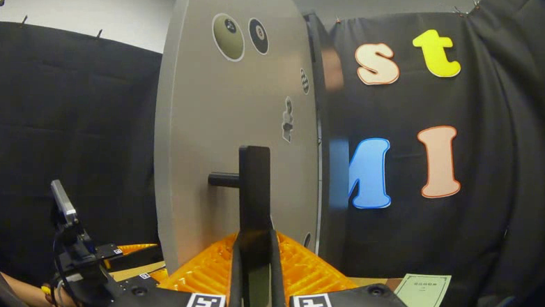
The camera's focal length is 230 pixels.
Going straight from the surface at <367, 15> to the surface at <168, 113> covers 44.8 in.
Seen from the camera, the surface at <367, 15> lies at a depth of 31.6 in.
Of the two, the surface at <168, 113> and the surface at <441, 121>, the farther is the surface at <441, 121>.
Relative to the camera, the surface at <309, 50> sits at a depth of 12.0 in.
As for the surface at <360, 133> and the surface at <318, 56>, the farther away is the surface at <360, 133>.
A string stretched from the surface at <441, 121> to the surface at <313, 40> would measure 24.5 in.
